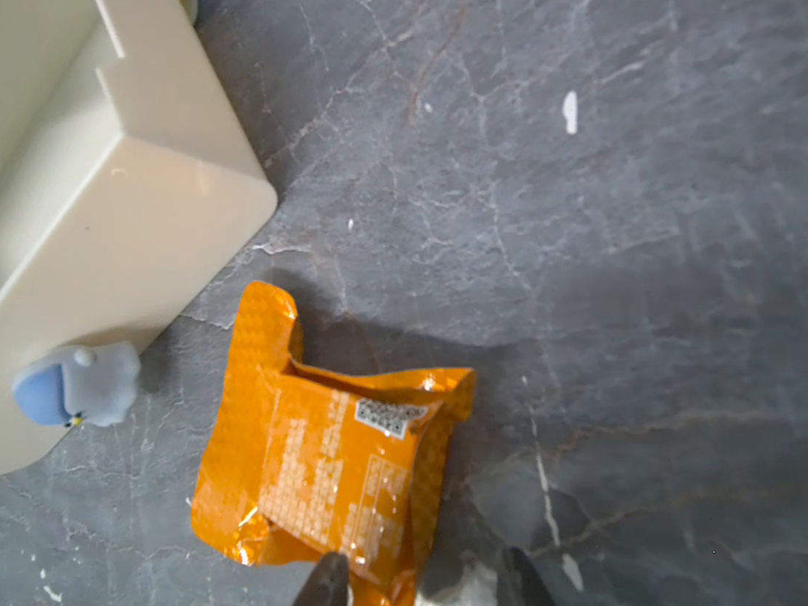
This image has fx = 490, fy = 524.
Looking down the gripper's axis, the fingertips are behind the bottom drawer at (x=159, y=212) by 5.7 centimeters.
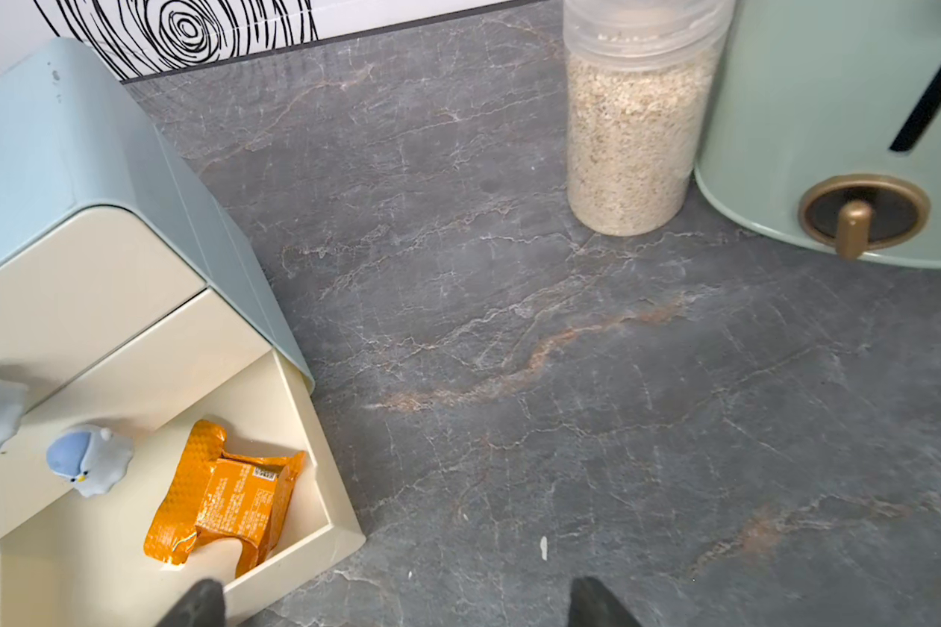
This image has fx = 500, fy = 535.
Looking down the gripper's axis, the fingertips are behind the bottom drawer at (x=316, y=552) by 8.8 centimeters.
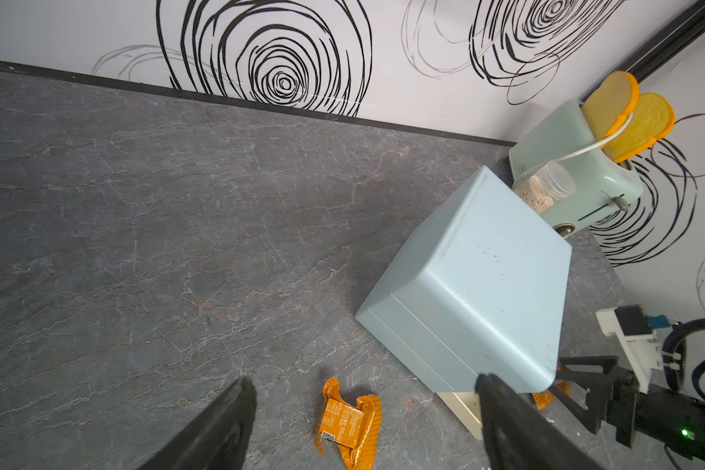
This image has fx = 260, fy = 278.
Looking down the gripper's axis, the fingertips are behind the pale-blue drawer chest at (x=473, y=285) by 11.3 centimeters.
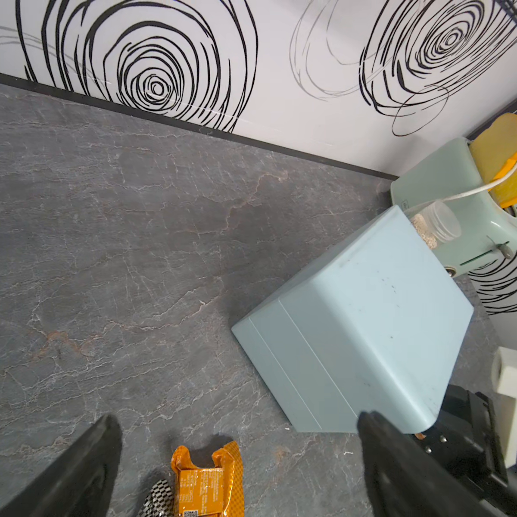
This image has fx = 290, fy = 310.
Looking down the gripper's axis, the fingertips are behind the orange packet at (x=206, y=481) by 8.4 centimeters.
